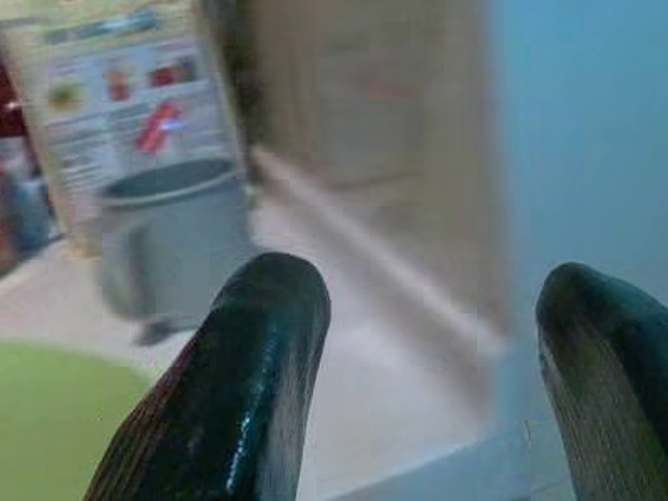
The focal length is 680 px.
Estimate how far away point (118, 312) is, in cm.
37.7
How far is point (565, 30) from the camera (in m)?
0.222
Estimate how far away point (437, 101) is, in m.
0.253
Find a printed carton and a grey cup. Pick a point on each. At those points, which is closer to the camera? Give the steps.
Printed carton: pixel (102, 82), depth ≈ 49.3 cm
Grey cup: pixel (178, 233), depth ≈ 35.9 cm
Depths: 35.9 < 49.3
Closer: grey cup
